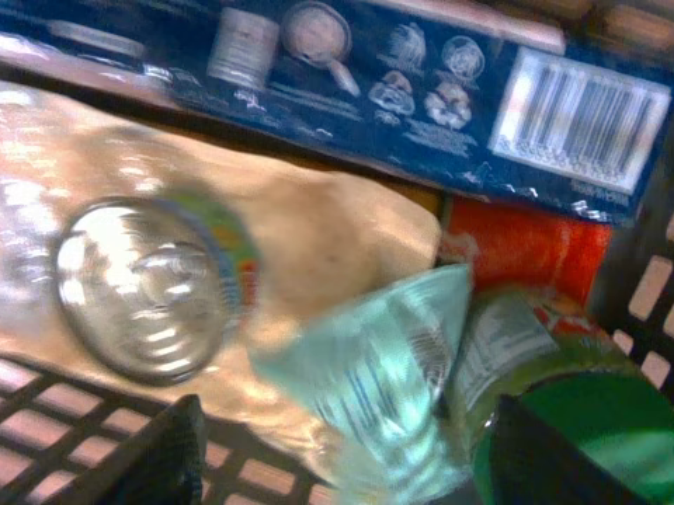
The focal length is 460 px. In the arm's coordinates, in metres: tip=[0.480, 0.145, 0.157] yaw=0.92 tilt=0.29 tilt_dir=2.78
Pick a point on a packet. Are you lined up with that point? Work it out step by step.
Packet: at (361, 369)
Where the gripper would land: (365, 325)
Error right in the picture ≈ -0.001 m
Error up in the picture ≈ -0.016 m
Picture right, in the arm's axes = (cos(yaw), sin(yaw)) = (cos(0.92), sin(0.92)) = (0.606, 0.796)
Picture up, in the arm's axes = (-sin(yaw), cos(yaw)) = (-0.796, 0.606)
Move = error right × picture right + error up × picture up = -0.001 × (0.606, 0.796) + (-0.016) × (-0.796, 0.606) = (0.012, -0.010) m
Target = tip + move = (0.480, 0.145) + (0.012, -0.010) = (0.492, 0.135) m
Length of the move = √(0.012² + (-0.010)²) = 0.016 m
Lined up (within 0.02 m)? 0.016 < 0.02, so yes
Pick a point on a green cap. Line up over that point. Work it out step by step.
Green cap: at (608, 411)
Where the gripper would land: (365, 325)
Error right in the picture ≈ 0.067 m
Error up in the picture ≈ -0.013 m
Picture right, in the arm's axes = (cos(yaw), sin(yaw)) = (cos(0.92), sin(0.92)) = (0.606, 0.796)
Picture up, in the arm's axes = (-sin(yaw), cos(yaw)) = (-0.796, 0.606)
Move = error right × picture right + error up × picture up = 0.067 × (0.606, 0.796) + (-0.013) × (-0.796, 0.606) = (0.051, 0.045) m
Target = tip + move = (0.480, 0.145) + (0.051, 0.045) = (0.531, 0.190) m
Length of the move = √(0.051² + 0.045²) = 0.068 m
Already lined up (within 0.02 m)? 0.068 ≥ 0.02, so no
